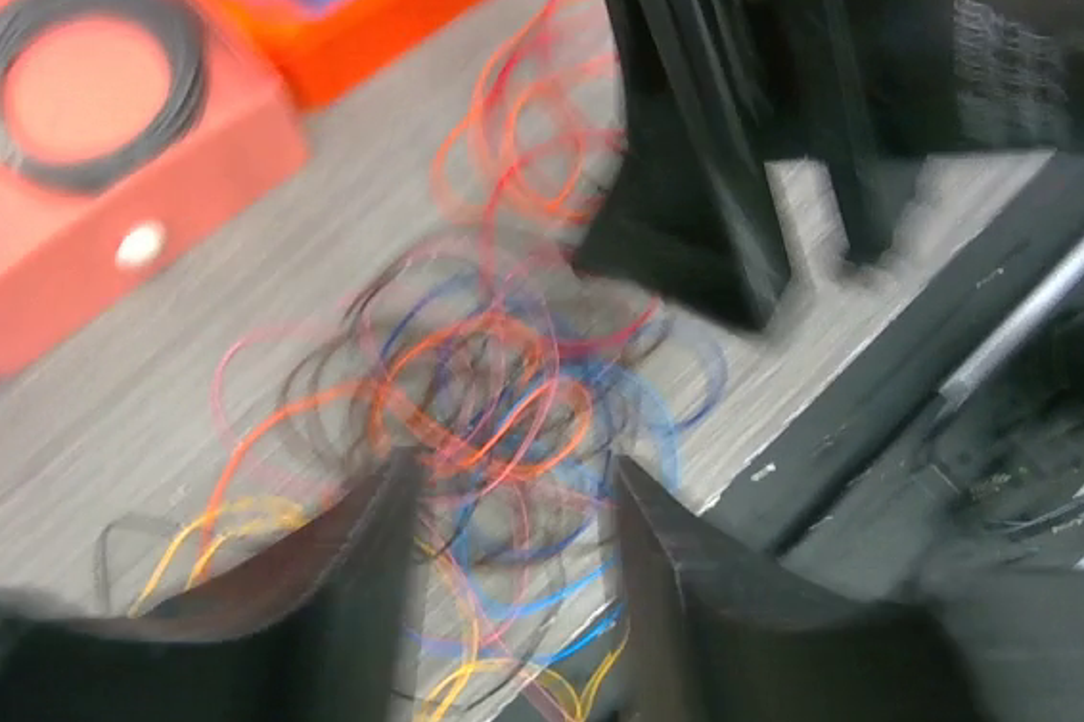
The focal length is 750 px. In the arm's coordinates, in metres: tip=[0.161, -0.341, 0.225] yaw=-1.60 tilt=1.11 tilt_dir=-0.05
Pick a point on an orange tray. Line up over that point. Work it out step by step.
Orange tray: at (326, 56)
Where the gripper would land: (494, 519)
Offset right in the picture ≈ -0.083 m
Offset up in the picture ≈ 0.215 m
Picture right, in the arm's axes = (cos(yaw), sin(yaw)) = (cos(-1.60), sin(-1.60)) = (-0.029, -1.000)
Picture up, in the arm's axes = (-sin(yaw), cos(yaw)) = (1.000, -0.029)
Move = offset right · picture right + offset up · picture up = -0.083 · (-0.029, -1.000) + 0.215 · (1.000, -0.029) = (0.217, 0.077) m
Goal = tip + move = (0.161, -0.341) + (0.217, 0.077) = (0.378, -0.264) m
Length of the move = √(0.217² + 0.077²) = 0.230 m
Already lined up (within 0.02 m)? 0.230 ≥ 0.02, so no
